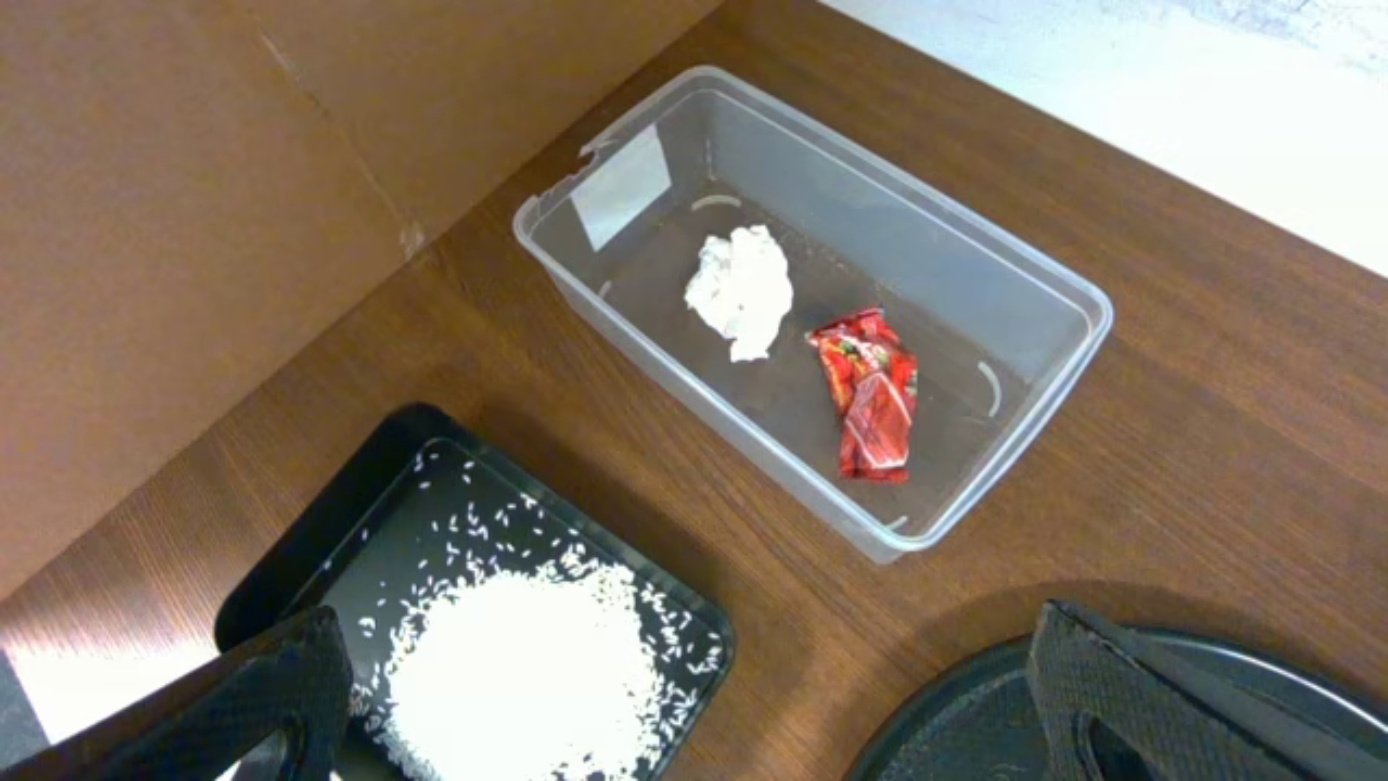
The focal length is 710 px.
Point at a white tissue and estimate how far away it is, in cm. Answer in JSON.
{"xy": [740, 287], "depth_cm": 48.3}
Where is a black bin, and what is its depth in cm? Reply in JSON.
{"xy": [293, 586], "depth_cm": 43.7}
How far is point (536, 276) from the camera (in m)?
0.544
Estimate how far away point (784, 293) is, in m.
0.486
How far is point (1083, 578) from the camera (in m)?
0.405
